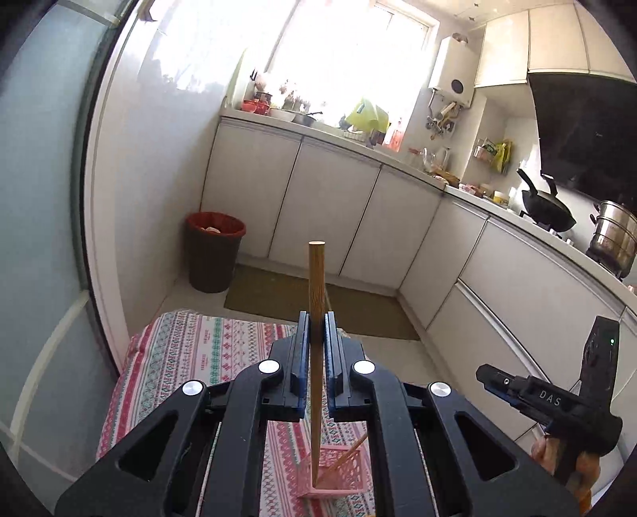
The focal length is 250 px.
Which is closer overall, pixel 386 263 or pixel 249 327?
pixel 249 327

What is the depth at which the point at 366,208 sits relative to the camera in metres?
1.188

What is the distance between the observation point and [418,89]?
1346 mm

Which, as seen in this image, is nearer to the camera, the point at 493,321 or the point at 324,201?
the point at 493,321

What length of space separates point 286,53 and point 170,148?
1.339 metres

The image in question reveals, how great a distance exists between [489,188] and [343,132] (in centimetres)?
104.6

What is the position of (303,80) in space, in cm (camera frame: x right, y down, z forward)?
(-10.1, -123.5, 135.5)

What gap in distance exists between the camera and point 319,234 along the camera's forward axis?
123.1cm

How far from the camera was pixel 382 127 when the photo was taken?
1293 mm

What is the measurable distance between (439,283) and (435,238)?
251 millimetres

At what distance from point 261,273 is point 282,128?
73.5 centimetres

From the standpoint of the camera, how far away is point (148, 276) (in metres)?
0.635

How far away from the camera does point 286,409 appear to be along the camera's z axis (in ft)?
0.217

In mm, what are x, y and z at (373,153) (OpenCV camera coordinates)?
(257, -500, 1061)

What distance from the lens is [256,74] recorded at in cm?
113.5

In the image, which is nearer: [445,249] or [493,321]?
[493,321]

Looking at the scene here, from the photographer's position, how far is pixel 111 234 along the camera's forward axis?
272 mm

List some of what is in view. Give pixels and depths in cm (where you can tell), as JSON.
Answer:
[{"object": "pink lattice basket", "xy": [339, 473]}, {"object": "wooden chopstick", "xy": [317, 278], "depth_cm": 11.0}]
